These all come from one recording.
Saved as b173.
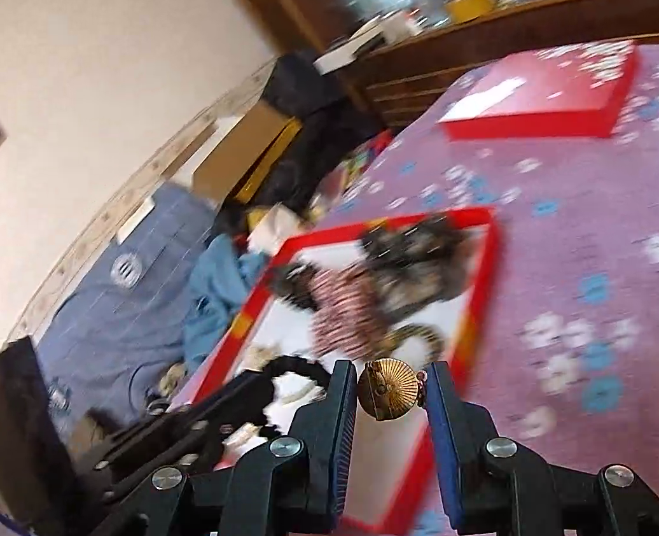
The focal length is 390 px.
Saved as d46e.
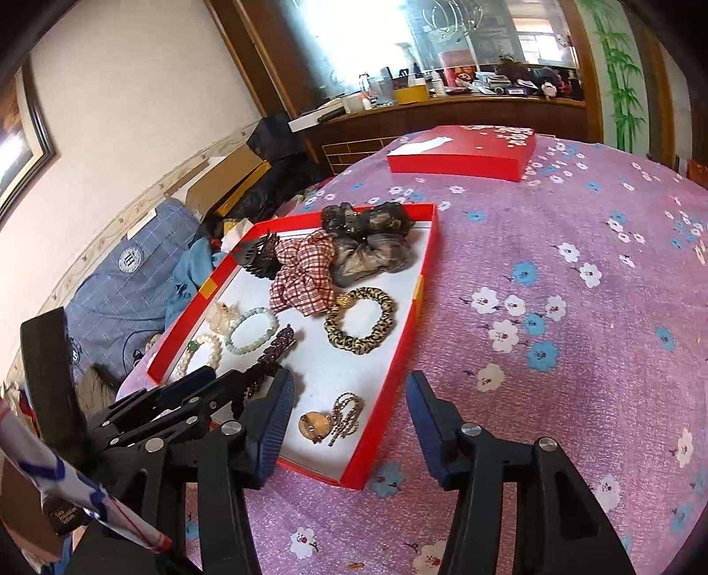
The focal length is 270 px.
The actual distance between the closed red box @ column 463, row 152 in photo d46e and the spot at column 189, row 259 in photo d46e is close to 101.0 centimeters.
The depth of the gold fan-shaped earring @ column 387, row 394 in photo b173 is 11.8 centimeters.
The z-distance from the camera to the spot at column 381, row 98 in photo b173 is 121.5 centimeters.
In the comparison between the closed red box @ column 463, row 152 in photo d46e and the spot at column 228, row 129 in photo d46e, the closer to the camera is the closed red box @ column 463, row 152 in photo d46e.
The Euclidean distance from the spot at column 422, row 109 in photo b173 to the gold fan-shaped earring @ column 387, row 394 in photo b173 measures 113.6 centimeters.
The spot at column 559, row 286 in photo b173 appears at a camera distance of 24.5 centimeters.
